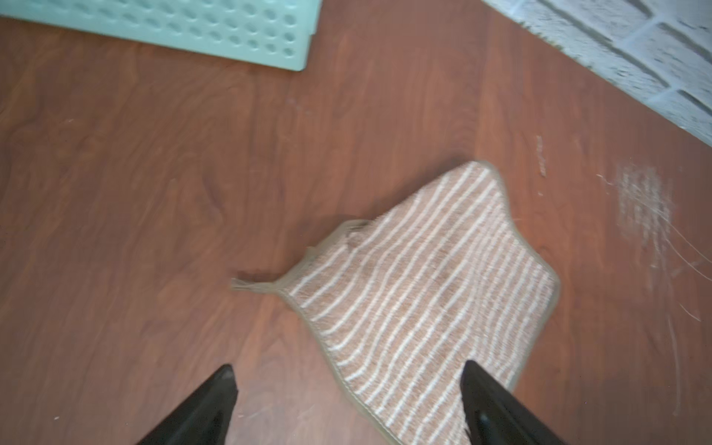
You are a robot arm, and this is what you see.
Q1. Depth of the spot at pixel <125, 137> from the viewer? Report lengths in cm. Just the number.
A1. 19.6

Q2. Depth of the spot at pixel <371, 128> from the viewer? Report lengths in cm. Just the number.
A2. 25.7

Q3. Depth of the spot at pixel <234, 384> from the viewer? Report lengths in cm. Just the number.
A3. 9.2

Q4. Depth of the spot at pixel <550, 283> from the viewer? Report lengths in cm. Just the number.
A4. 28.3

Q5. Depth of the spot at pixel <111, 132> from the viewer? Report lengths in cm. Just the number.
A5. 19.4

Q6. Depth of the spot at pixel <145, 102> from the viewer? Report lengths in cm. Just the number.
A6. 20.4

